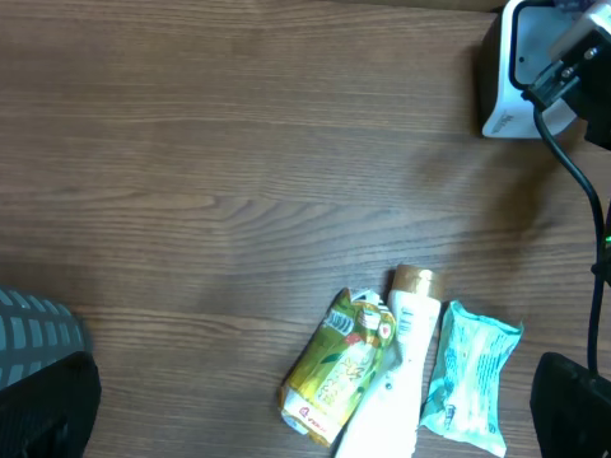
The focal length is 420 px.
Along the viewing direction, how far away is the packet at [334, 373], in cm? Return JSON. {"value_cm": 36.2}
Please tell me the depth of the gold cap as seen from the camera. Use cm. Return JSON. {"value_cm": 37.5}
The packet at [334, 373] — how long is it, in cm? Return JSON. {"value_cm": 13.6}
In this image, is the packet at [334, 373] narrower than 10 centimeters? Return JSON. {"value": true}
